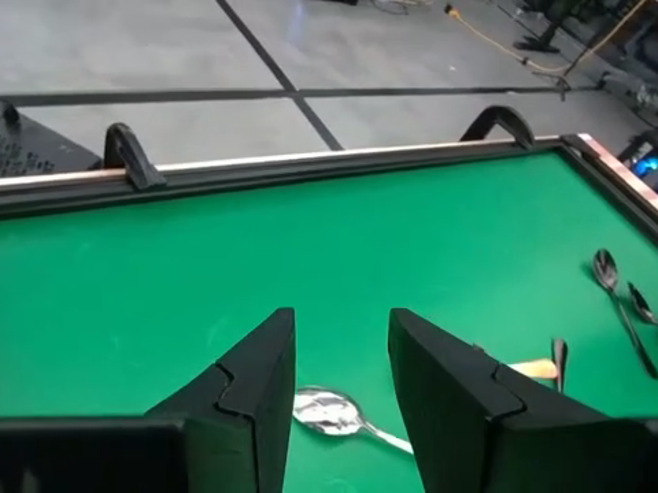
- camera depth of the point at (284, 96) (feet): 6.9
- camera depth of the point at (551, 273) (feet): 1.8
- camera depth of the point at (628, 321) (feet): 1.8
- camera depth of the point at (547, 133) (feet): 9.9
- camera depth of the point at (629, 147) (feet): 8.1
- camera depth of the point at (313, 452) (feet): 1.0
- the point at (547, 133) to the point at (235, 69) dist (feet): 6.9
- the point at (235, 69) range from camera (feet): 7.0
